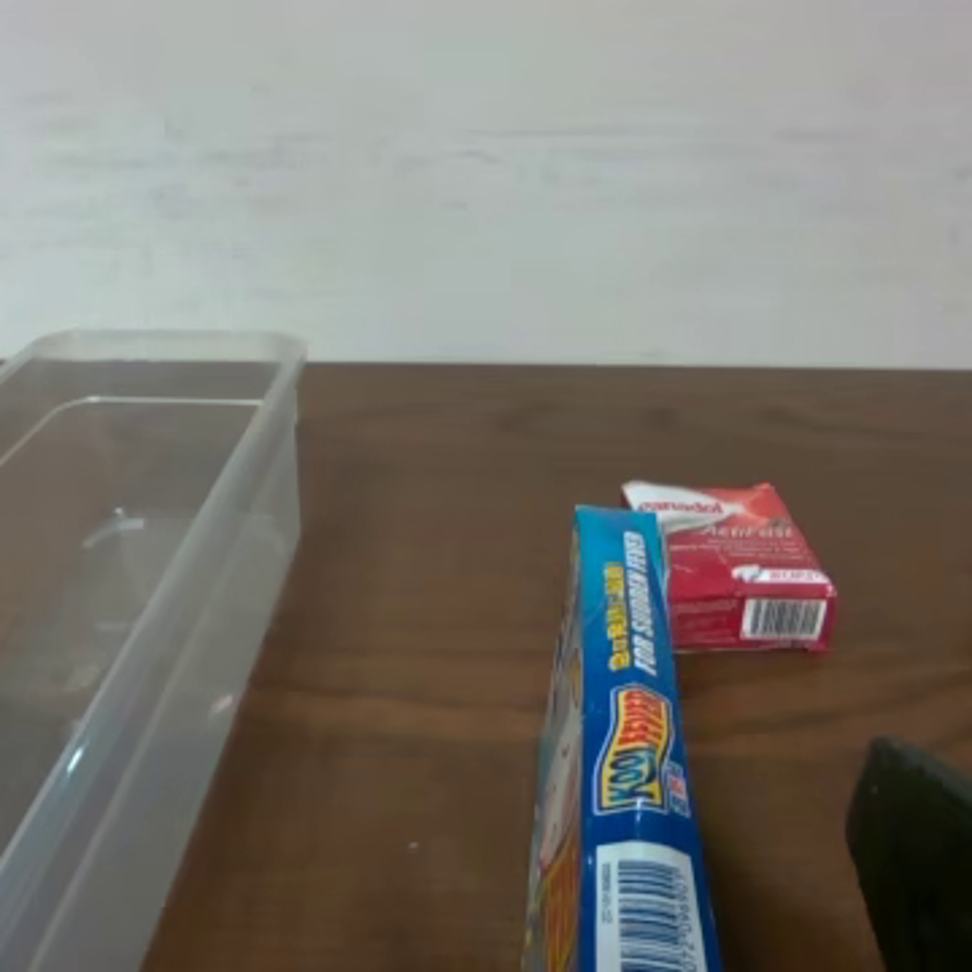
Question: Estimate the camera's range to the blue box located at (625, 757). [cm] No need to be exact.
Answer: Around 17 cm.

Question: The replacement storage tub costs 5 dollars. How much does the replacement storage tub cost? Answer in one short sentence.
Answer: The replacement storage tub costs 5 dollars.

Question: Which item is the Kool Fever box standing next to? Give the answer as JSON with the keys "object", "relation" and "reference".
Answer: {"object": "Kool Fever box", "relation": "next to", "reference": "red Panadol box"}

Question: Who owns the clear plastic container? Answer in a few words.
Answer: Can't tell from the photo.

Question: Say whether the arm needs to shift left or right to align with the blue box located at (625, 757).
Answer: Pretty sure it's right.

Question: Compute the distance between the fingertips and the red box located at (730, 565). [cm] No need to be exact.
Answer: The red box located at (730, 565) is 28 cm away.

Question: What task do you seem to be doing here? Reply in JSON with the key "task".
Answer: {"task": "picking up the medicine boxes and putting them in the clear plastic container"}

